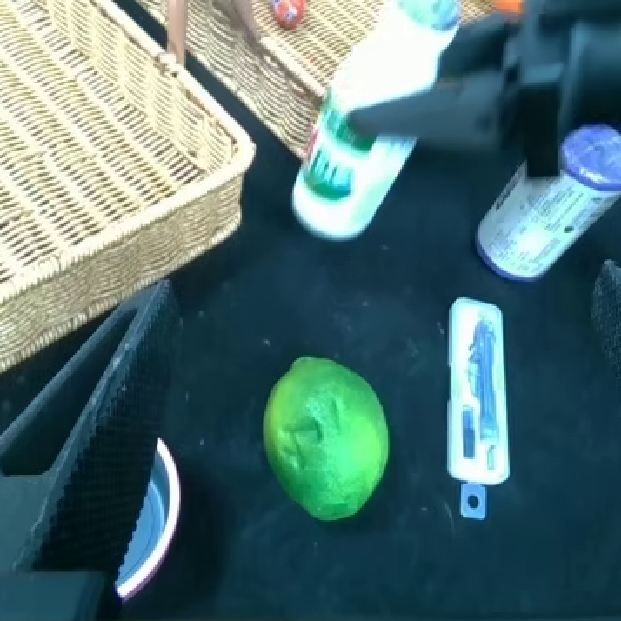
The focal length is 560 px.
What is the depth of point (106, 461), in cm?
8.4
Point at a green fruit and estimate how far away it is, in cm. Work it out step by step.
Location: (326, 435)
Endpoints: (326, 359), (326, 520)
Apparent size = 520 − 359 = 161 px
Physical size ≈ 8.1 cm
Distance from the camera = focal length × physical size / apparent size = 560 × 8.1 / 161 = 28.2 cm
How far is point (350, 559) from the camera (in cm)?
30.3
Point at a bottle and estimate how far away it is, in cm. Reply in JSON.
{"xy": [343, 188], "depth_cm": 30.4}
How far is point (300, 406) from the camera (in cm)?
28.1
